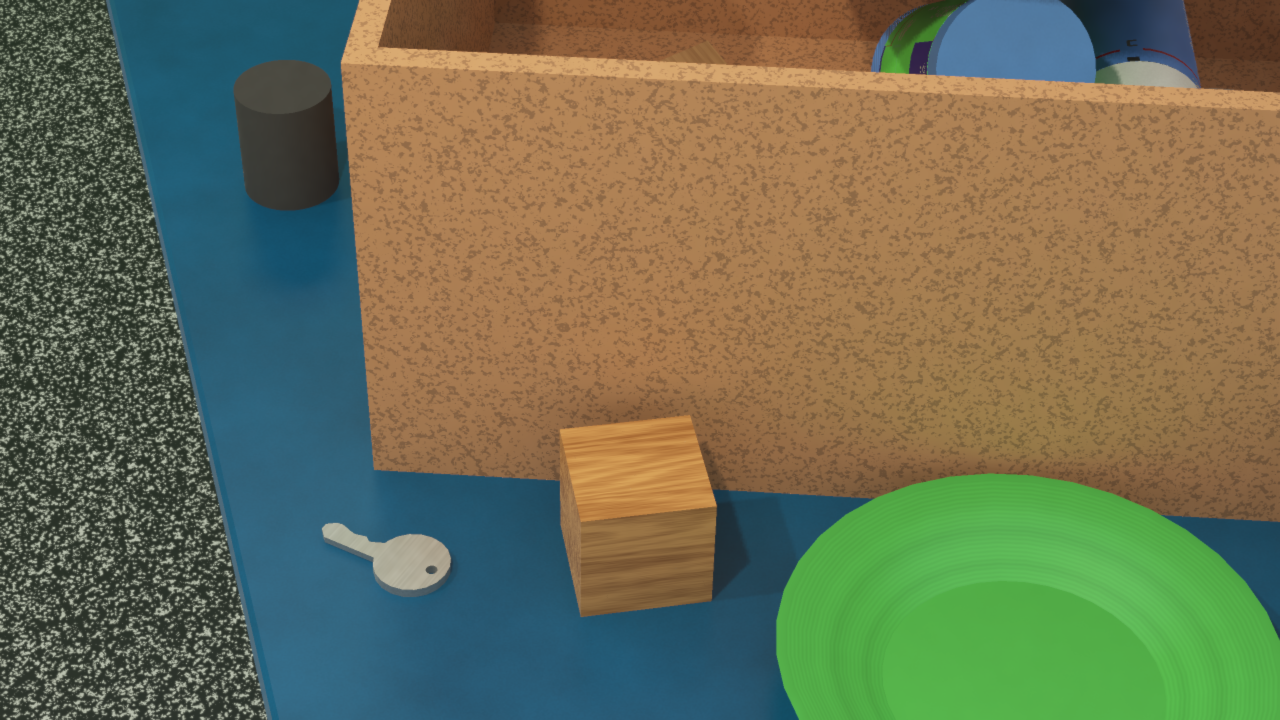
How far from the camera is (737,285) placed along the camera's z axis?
2.416 feet

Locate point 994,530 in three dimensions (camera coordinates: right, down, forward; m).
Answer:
(0.120, 0.058, 0.766)

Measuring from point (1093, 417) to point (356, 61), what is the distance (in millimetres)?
273

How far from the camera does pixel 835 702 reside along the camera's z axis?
0.705 metres

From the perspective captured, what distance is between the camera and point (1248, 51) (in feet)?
3.290

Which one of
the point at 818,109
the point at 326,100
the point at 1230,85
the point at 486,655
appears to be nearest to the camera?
the point at 818,109

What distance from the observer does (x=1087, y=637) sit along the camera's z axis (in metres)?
0.741

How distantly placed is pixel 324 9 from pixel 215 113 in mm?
92

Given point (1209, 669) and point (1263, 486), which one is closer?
point (1209, 669)

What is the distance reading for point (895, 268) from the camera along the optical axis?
0.728m

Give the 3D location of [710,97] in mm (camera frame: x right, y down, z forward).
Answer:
(21, -80, 690)

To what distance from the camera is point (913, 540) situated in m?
0.760

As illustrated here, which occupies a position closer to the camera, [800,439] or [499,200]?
[499,200]

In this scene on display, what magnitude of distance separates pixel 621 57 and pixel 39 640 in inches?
34.68

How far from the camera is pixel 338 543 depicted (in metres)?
0.769

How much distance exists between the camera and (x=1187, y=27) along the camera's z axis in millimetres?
882

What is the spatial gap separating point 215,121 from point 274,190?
0.071 metres

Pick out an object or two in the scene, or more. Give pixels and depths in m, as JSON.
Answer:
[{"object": "key", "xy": [397, 560], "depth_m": 0.763}]
